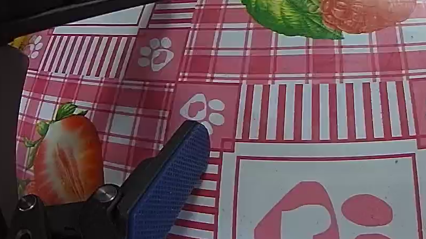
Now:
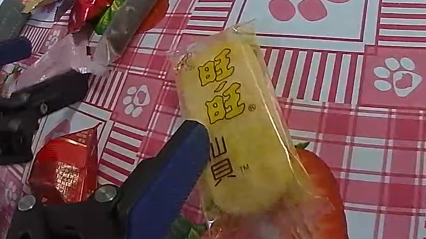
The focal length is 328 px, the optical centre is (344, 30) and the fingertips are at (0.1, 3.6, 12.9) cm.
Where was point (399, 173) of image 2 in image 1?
[143, 138]
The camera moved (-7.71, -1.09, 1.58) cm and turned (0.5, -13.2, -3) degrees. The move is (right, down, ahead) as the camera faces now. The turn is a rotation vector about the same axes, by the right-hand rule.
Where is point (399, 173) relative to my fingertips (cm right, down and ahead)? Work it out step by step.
Same point in image 1: (143, 138)
Lens distortion: too large to triangulate
Depth ≈ 11.0 cm
Right of the camera ≈ 2.0 cm
Down from the camera ≈ 5.2 cm
From the fingertips = (right, down, depth) - fingertips = (2.0, 5.2, 11.0) - (0.1, 3.6, 12.9) = (1.9, 1.6, -1.9) cm
Would the fingertips close on that exact spot? yes
